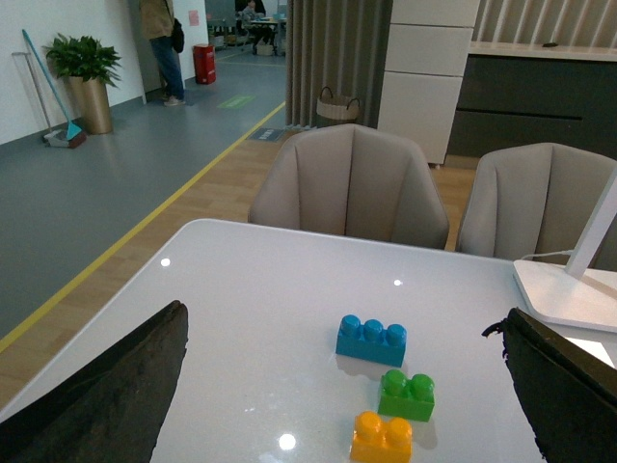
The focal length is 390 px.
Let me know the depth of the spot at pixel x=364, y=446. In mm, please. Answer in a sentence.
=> I'd estimate 397 mm.
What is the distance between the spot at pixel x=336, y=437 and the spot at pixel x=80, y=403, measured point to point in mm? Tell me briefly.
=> Straight line: 440 mm.
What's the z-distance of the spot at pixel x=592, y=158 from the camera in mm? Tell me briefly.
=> 828 mm or so.
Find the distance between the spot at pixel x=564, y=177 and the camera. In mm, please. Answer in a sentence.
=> The spot at pixel x=564, y=177 sits about 845 mm away.
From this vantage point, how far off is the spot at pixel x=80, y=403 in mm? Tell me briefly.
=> Looks like 64 mm.
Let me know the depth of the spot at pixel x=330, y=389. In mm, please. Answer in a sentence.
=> I'd say 505 mm.
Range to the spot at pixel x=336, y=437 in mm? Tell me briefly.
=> Close to 446 mm.
